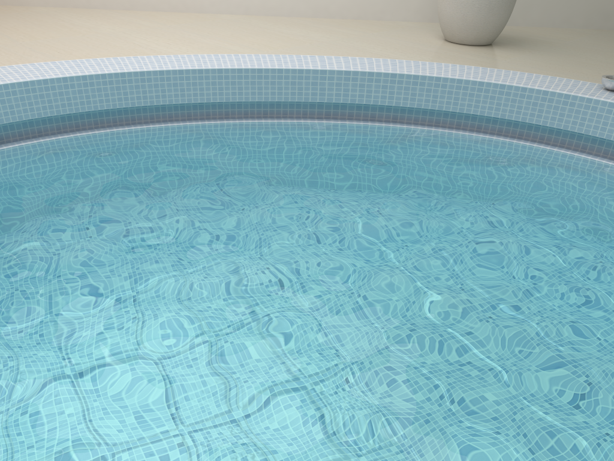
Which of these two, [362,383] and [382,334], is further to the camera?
[382,334]

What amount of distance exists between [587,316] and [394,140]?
1640mm

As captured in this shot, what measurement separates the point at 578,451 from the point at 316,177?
1.68 meters

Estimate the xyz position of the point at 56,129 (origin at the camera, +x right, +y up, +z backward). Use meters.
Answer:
(-1.42, 0.57, -3.02)

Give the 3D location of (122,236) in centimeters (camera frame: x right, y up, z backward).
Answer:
(-73, -2, -210)

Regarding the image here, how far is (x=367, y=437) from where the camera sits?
133 cm

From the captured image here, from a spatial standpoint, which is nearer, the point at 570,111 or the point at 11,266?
the point at 11,266

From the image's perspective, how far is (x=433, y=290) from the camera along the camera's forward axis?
187 centimetres

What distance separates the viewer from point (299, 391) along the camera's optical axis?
1453 mm

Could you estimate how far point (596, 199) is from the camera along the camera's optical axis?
2.57 m

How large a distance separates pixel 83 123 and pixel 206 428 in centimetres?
233

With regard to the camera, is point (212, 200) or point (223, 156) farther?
point (223, 156)

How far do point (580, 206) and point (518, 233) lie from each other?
1.55ft

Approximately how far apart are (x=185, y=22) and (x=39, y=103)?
233 cm

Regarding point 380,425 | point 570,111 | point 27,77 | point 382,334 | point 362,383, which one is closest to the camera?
point 380,425

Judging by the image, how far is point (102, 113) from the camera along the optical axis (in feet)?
10.2

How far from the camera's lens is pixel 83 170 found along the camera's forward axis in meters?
2.61

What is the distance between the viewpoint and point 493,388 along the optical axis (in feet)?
4.89

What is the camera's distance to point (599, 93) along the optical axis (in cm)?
295

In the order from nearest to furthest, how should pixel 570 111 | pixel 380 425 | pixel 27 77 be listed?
pixel 380 425 → pixel 27 77 → pixel 570 111

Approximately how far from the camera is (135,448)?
1.28 meters

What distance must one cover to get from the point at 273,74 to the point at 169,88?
0.62 metres

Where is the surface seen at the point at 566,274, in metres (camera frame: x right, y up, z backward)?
(0.98, -0.16, -2.00)
